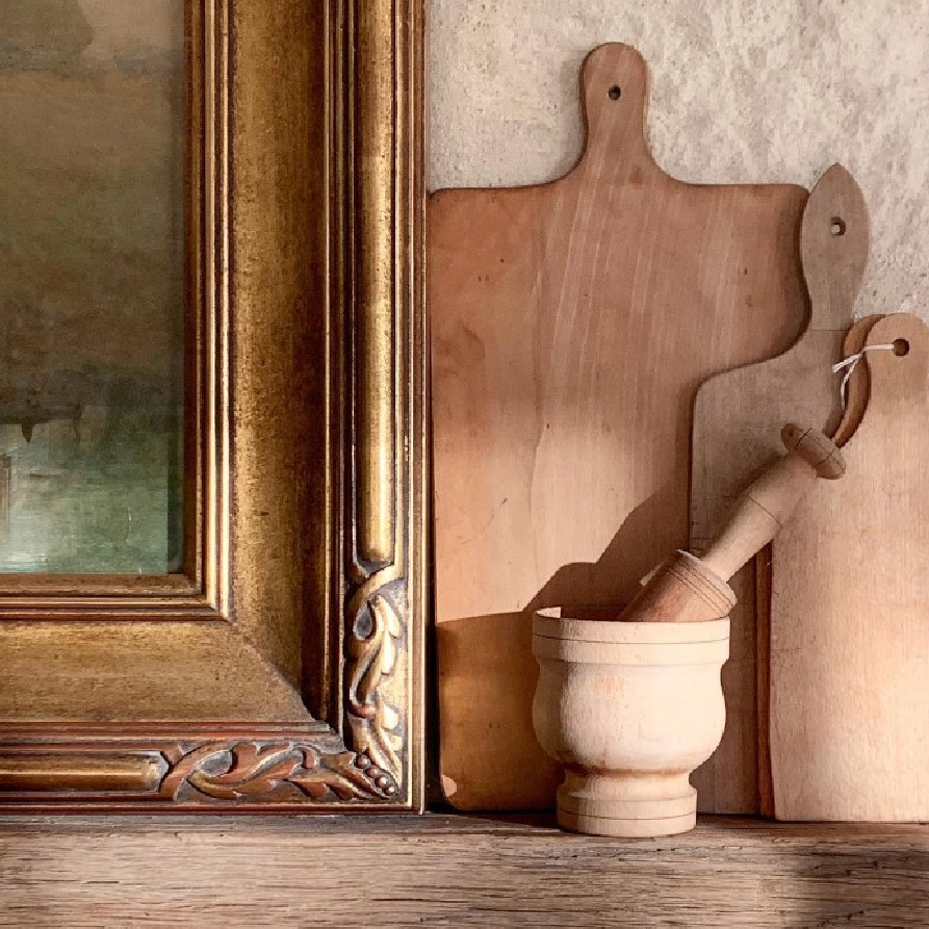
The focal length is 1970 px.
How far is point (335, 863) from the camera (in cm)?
105.4
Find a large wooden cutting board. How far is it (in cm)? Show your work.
Location: (573, 397)
Edges: (456, 802), (641, 60)
Size in pixels = √((641 - 456)² + (802 - 60)²) = 765 px
Real size ≈ 43.8 cm
Distance = focal length × real size / size in pixels = 1970 × 43.8 / 765 = 112.8 cm
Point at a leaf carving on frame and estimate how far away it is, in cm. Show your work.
Location: (274, 772)
Edges: (171, 768), (395, 781)
Size in pixels = √((395 - 171)² + (781 - 768)²) = 224 px
Real size ≈ 12.7 cm
Distance = focal length × real size / size in pixels = 1970 × 12.7 / 224 = 111.7 cm
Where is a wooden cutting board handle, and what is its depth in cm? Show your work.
Location: (615, 115)
Edges: (612, 43), (619, 180)
Size in pixels = √((619 - 612)² + (180 - 43)²) = 137 px
Real size ≈ 7.9 cm
Distance = focal length × real size / size in pixels = 1970 × 7.9 / 137 = 113.6 cm
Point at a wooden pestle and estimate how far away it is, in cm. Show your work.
Location: (738, 536)
Edges: (654, 619), (827, 439)
Size in pixels = √((827 - 654)² + (619 - 439)²) = 250 px
Real size ≈ 13.6 cm
Distance = focal length × real size / size in pixels = 1970 × 13.6 / 250 = 107.2 cm
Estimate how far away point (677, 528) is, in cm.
112.9
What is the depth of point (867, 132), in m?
1.133
